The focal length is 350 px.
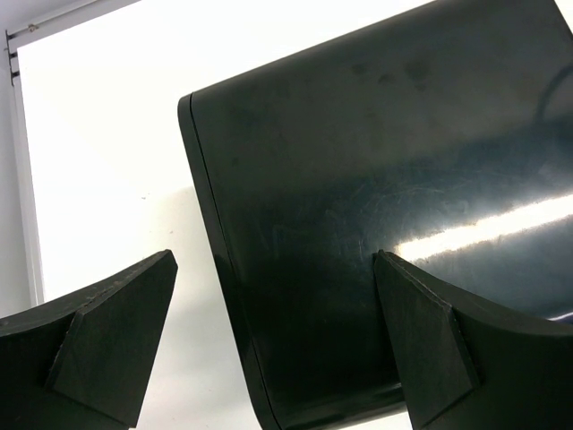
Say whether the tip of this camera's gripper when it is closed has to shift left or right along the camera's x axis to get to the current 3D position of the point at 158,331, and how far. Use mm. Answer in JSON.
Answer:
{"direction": "left", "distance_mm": 43}

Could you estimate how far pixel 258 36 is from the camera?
0.391 meters

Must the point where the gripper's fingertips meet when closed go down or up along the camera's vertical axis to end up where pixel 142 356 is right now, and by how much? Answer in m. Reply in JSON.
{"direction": "down", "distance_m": 0.029}

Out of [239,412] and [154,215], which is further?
[154,215]

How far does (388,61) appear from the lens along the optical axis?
0.566 ft

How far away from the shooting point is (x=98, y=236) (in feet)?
1.259

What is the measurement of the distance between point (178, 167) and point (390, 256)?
299mm

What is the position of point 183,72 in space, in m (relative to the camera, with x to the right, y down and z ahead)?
(-0.121, -0.164, 0.400)

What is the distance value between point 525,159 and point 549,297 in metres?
0.060

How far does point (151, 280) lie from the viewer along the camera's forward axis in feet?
0.410

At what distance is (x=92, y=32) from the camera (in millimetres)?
435

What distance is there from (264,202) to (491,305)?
0.352ft

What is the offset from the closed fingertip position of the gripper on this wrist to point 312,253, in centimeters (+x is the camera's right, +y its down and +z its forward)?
(1.7, -0.1, 1.3)

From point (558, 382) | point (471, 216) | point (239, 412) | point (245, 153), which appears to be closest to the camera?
point (558, 382)

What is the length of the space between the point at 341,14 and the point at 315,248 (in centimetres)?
31.9

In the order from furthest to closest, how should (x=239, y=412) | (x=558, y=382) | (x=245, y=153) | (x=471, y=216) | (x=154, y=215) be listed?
(x=154, y=215), (x=239, y=412), (x=245, y=153), (x=471, y=216), (x=558, y=382)

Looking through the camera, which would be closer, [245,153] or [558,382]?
[558,382]

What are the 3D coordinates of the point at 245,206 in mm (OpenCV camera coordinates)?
(-21, -4, 171)

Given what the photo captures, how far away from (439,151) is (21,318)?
0.162m

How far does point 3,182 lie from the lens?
433mm

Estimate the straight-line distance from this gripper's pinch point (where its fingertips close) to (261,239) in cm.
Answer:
2.0

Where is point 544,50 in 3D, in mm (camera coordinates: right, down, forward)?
(118, -76, 160)

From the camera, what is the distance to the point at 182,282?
1.175 feet

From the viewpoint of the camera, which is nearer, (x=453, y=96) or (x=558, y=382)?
(x=558, y=382)

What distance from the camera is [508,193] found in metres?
0.152

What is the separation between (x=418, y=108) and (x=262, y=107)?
7.6 centimetres

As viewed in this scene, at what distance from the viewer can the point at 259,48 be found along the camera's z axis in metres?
0.388
